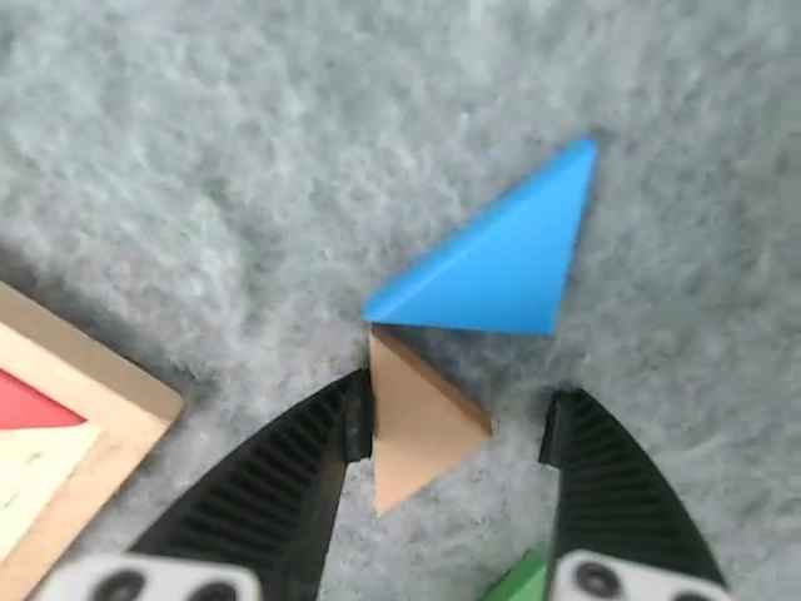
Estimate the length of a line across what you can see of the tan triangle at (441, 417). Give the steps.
Physical size ≈ 2.5 cm
Endpoints: (373, 420), (489, 416)
Size in the image = √((489 − 373)² + (420 − 416)²) = 116 px
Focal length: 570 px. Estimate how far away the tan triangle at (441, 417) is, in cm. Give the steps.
Depth = focal length × physical size ÷ size in the image = 570 × 2.5 ÷ 116 = 12.3 cm
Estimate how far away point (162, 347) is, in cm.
11.8
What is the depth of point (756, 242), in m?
0.103
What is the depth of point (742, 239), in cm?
10.3
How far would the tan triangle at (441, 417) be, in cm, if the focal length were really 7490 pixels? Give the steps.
Depth = focal length × physical size ÷ size in the image = 7490 × 2.5 ÷ 116 = 161.4 cm
